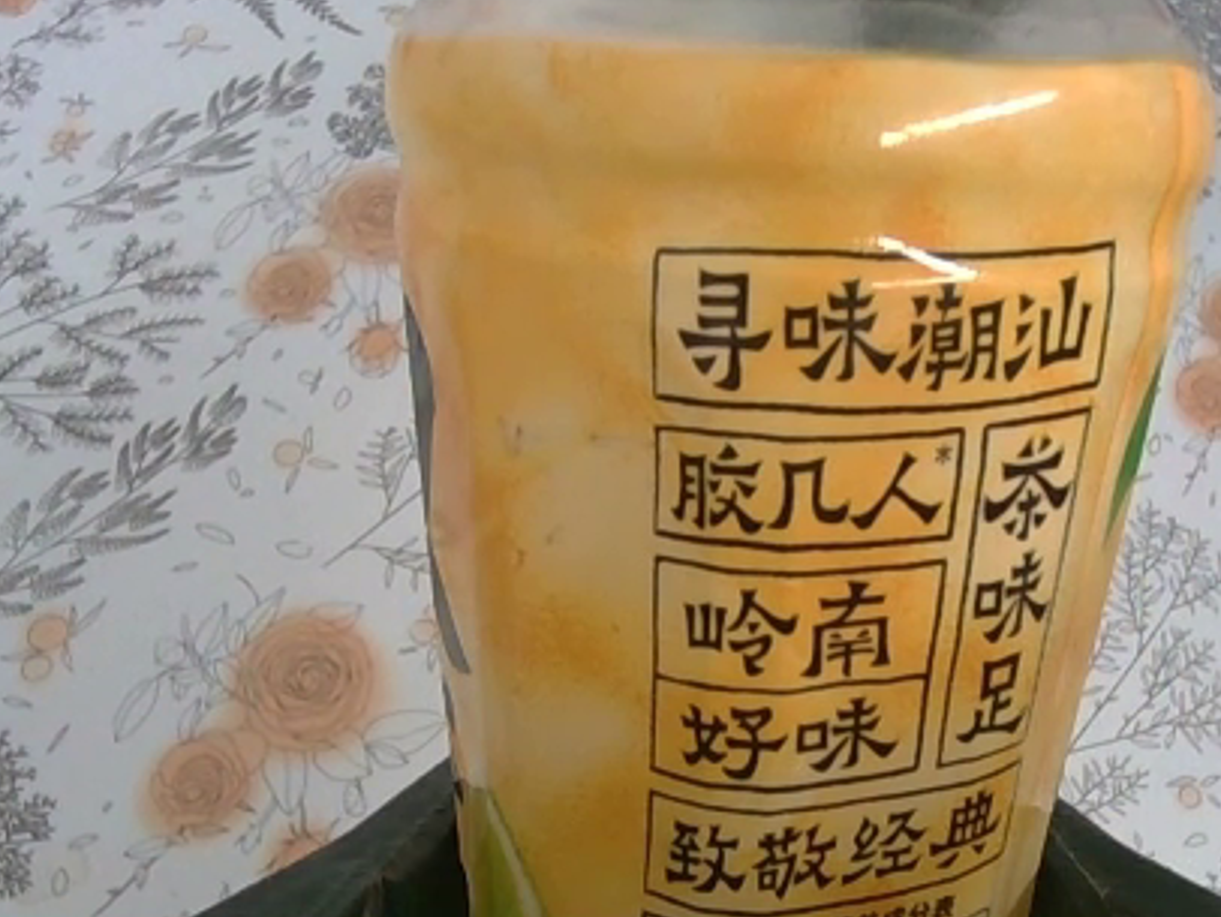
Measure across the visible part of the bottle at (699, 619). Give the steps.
Real size ≈ 4.9 cm
Edges: (440, 619), (1096, 619)
Size in the image = 1096 - 440 = 656 px
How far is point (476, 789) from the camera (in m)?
0.093
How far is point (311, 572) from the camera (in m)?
0.369
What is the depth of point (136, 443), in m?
0.376
